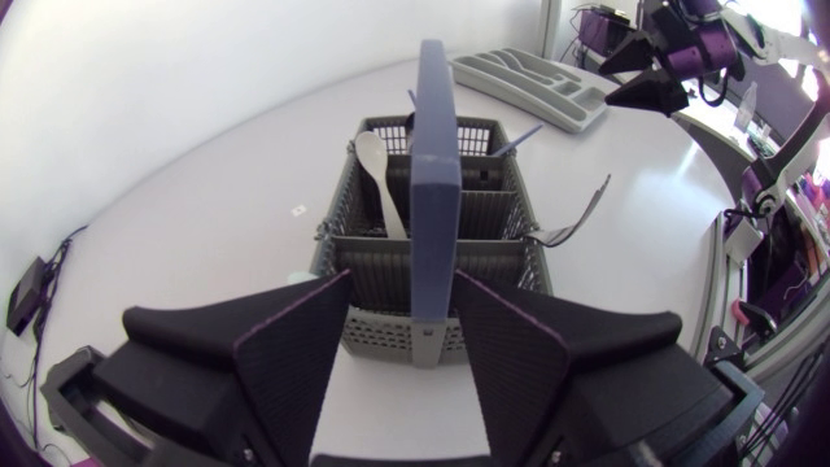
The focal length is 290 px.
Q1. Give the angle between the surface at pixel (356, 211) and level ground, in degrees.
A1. approximately 87 deg

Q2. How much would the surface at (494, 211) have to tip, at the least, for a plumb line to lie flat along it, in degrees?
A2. approximately 13 deg

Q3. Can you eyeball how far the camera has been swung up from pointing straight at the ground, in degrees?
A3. approximately 39 deg

